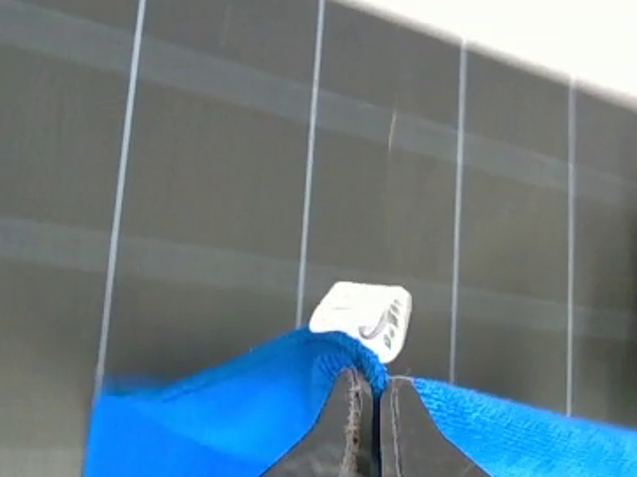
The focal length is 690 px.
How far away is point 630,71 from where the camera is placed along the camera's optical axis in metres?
0.562

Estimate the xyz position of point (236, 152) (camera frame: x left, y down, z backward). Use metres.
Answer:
(0.046, -0.048, -0.408)

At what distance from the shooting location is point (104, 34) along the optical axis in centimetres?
39.1

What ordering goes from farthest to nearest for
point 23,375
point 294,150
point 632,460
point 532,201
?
point 532,201 → point 294,150 → point 23,375 → point 632,460

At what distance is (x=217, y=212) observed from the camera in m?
0.396

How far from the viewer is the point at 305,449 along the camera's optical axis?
0.325 feet

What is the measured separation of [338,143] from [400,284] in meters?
0.096

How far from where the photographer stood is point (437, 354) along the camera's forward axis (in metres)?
0.436

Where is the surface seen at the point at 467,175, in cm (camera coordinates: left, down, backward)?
(-10.3, -4.3, -47.6)

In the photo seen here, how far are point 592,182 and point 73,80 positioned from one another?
37.2 cm

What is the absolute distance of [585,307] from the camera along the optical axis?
1.637ft

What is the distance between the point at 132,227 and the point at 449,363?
0.690 ft

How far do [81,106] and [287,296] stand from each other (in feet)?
0.481

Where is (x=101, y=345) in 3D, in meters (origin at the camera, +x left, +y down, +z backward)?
(0.108, 0.054, -0.355)

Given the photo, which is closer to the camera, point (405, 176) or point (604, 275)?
point (405, 176)

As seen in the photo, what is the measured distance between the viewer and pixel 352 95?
0.449 metres

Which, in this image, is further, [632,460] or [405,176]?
[405,176]

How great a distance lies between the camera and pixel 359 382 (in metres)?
0.138

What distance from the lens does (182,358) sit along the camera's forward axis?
370 millimetres

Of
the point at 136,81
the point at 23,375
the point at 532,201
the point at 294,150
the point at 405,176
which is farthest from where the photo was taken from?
the point at 532,201

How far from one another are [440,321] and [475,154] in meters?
0.123

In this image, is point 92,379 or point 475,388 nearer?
point 92,379

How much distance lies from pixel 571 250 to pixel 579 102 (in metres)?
0.122
